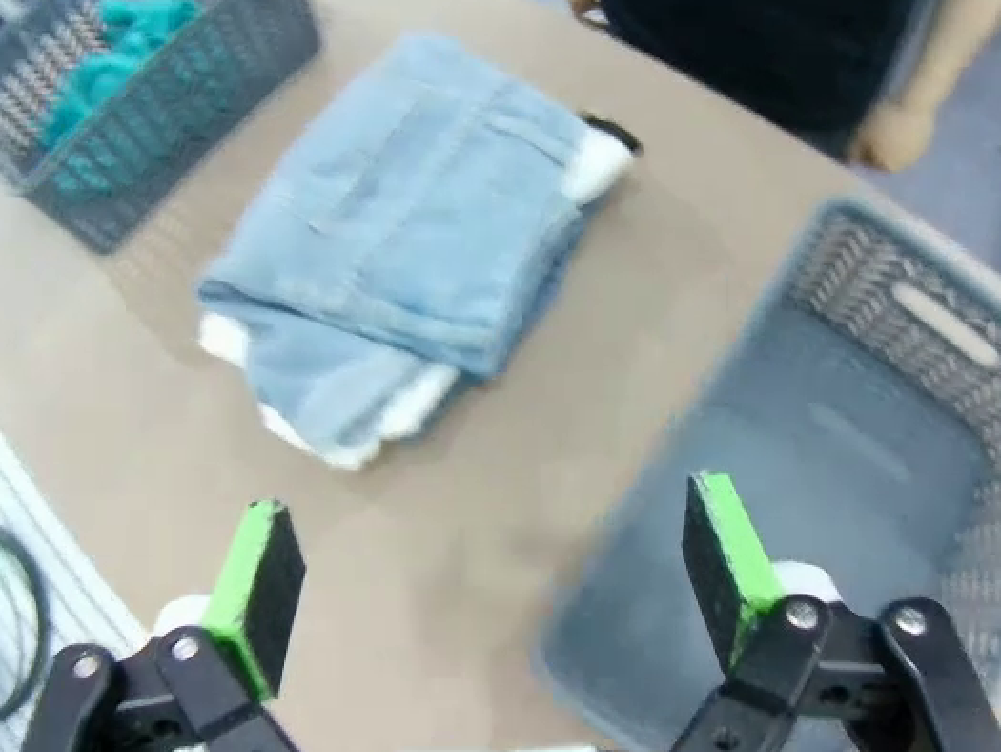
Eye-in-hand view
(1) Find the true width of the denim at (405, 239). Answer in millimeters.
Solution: 189 mm
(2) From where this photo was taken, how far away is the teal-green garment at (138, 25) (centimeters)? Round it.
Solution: 47 cm
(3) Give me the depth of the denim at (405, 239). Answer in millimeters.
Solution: 410 mm
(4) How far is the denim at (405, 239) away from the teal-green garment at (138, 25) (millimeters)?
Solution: 315 mm
